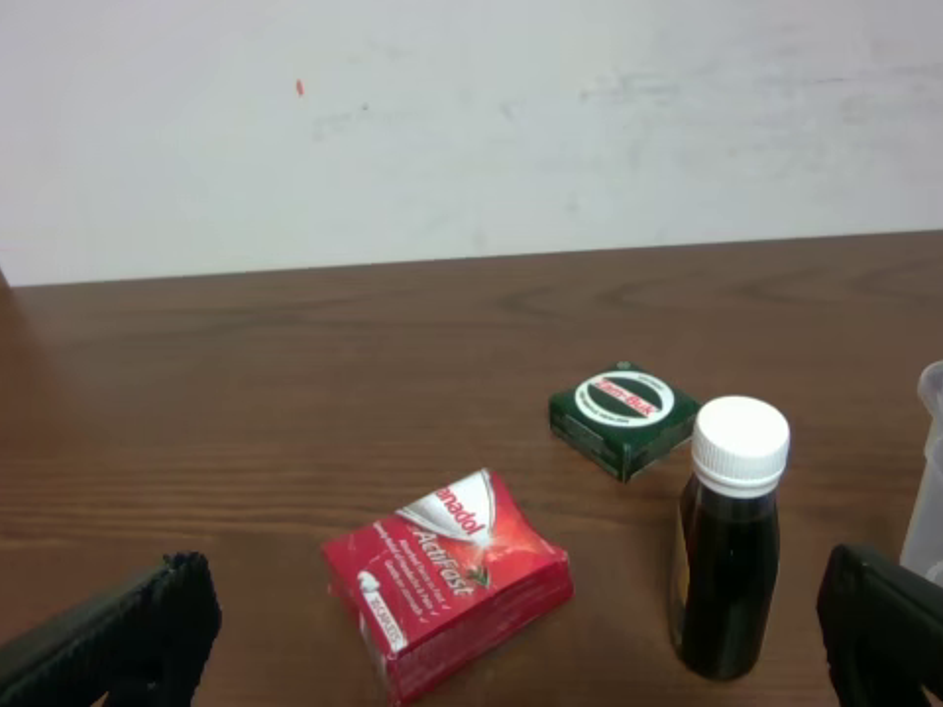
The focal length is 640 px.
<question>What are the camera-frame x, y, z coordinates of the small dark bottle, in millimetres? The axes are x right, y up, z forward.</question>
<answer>[76, -67, 217]</answer>
